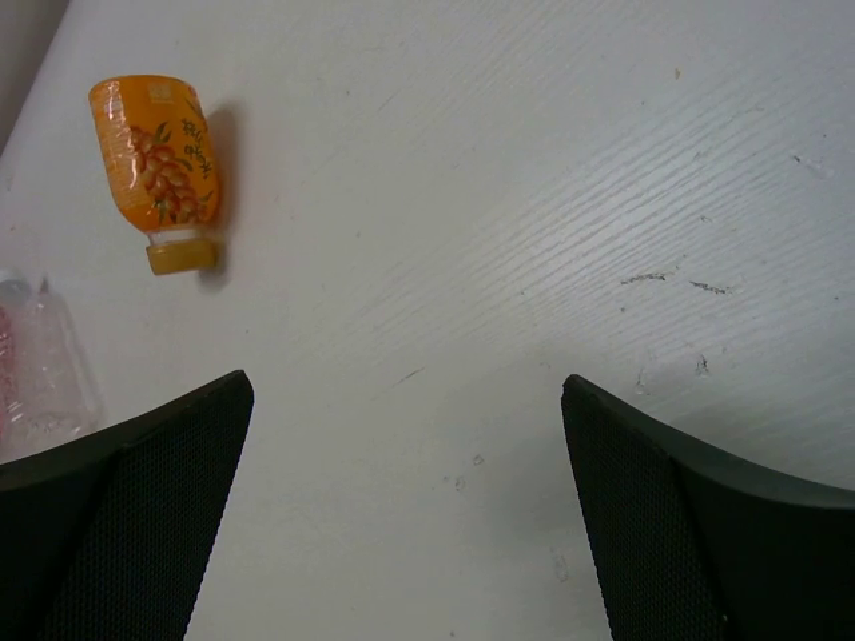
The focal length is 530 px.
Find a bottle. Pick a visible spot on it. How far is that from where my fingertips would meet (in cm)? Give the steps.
Where the fingertips would meet: at (405, 386), depth ≈ 14.9 cm
Bottle: at (150, 119), depth ≈ 30.6 cm
Ahead = object depth - fingertip depth = 30.6 - 14.9 = 15.7 cm
Right of the fingertips ≈ -15.8 cm
Down from the fingertips ≈ -14.0 cm
Total distance = sqrt(ahead^2 + right^2 + down^2) = sqrt(15.7^2 + (-15.8)^2 + (-14.0)^2) = 26.3 cm
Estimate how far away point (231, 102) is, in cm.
35.1
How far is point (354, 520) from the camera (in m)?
0.271
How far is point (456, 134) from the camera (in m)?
0.238
